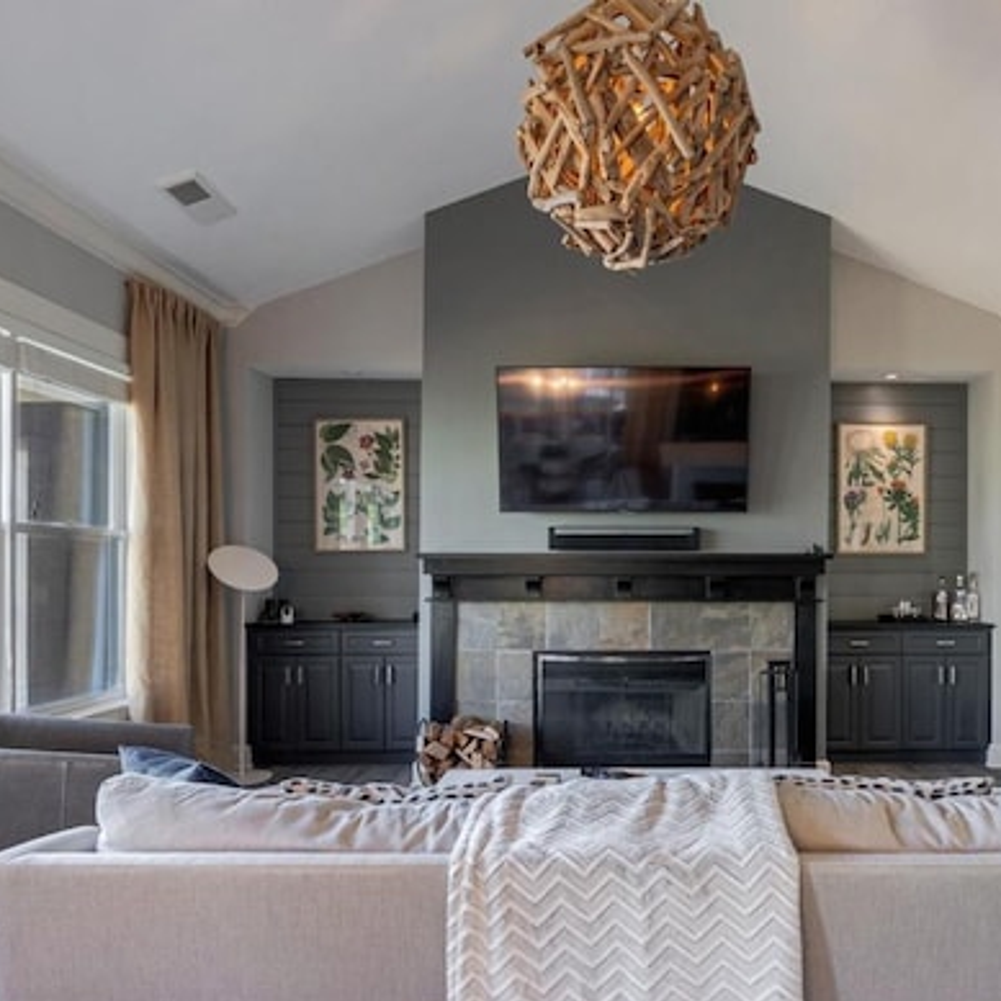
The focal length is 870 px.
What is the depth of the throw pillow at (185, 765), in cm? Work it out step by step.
Edge pixels: (119, 765), (239, 783)
Physical size ~ 28.8 cm
Size in pixels = sqrt((239 - 119)**2 + (783 - 765)**2) = 121 px
Distance from the camera = focal length * physical size / size in pixels = 870 * 28.8 / 121 = 207.1 cm
